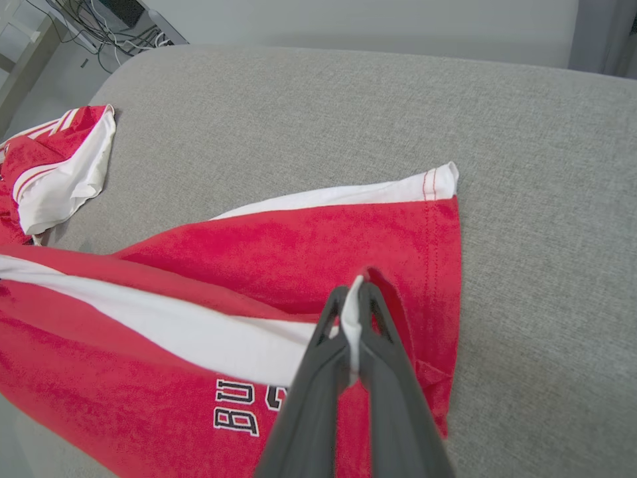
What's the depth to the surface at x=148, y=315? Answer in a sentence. The camera sees the surface at x=148, y=315 at a depth of 8 inches.
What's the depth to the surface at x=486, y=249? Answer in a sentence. The camera sees the surface at x=486, y=249 at a depth of 7 inches.
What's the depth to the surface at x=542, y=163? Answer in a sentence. The camera sees the surface at x=542, y=163 at a depth of 7 inches.
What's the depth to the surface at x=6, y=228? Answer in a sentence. The camera sees the surface at x=6, y=228 at a depth of 16 inches.
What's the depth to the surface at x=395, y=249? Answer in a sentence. The camera sees the surface at x=395, y=249 at a depth of 8 inches.
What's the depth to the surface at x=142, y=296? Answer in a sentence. The camera sees the surface at x=142, y=296 at a depth of 8 inches.
